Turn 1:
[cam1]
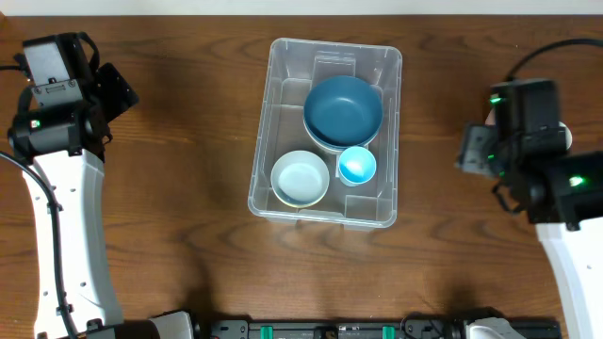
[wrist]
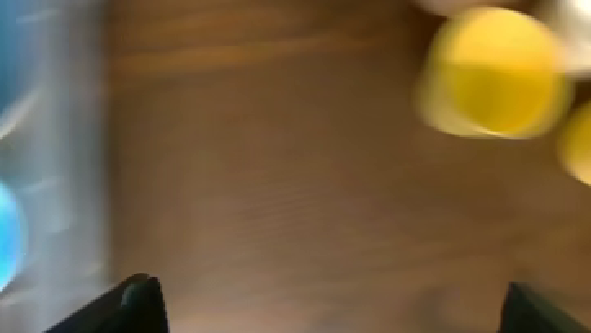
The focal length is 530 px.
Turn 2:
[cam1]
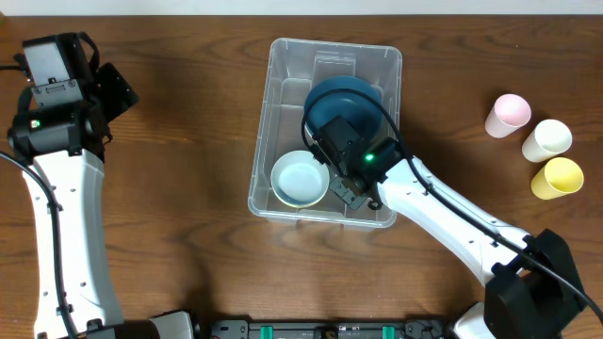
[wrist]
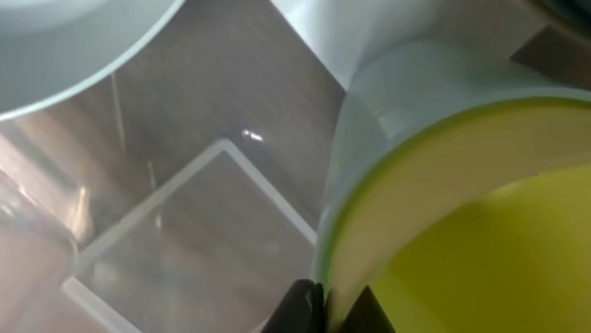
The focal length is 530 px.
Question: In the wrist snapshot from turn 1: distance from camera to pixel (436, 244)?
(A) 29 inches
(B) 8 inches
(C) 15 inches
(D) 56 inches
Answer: (C) 15 inches

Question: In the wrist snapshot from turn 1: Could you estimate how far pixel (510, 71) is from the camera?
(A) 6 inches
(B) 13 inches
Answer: (B) 13 inches

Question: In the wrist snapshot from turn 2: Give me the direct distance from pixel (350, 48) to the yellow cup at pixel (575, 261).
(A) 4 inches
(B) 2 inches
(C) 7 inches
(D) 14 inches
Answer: (A) 4 inches

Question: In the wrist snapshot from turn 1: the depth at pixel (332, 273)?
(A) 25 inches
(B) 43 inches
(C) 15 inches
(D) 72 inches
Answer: (C) 15 inches

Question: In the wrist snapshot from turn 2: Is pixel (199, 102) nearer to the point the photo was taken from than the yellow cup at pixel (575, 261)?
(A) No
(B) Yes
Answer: (A) No

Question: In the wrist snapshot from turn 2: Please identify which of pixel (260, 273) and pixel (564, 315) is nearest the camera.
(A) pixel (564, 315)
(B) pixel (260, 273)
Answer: (A) pixel (564, 315)

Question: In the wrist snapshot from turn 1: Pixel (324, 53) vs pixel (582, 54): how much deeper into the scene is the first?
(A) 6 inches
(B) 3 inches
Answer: (B) 3 inches

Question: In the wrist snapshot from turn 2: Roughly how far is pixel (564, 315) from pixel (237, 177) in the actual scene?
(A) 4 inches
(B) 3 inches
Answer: (A) 4 inches

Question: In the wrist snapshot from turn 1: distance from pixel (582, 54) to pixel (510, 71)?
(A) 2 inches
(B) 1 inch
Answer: (A) 2 inches

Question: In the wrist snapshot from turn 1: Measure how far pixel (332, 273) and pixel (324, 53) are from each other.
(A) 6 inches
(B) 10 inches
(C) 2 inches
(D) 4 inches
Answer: (A) 6 inches

